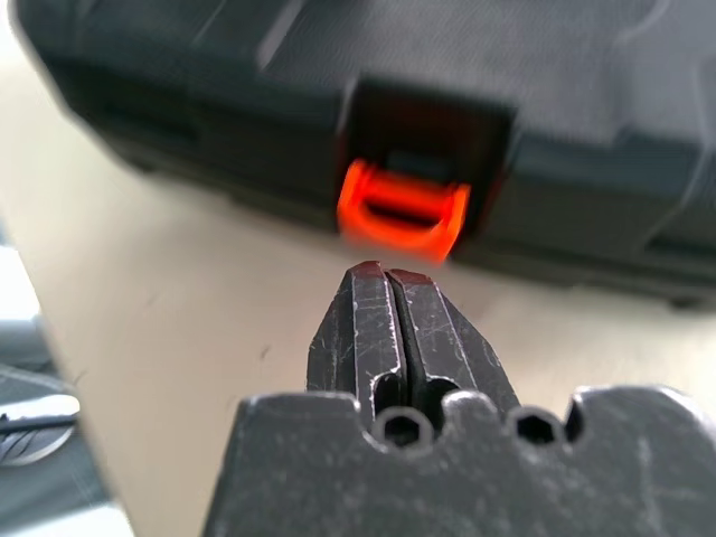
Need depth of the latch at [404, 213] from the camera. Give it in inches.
4.3 inches from the camera.
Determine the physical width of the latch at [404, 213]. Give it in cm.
About 1.7 centimetres.
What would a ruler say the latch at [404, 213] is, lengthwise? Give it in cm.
It's about 3.1 centimetres long.
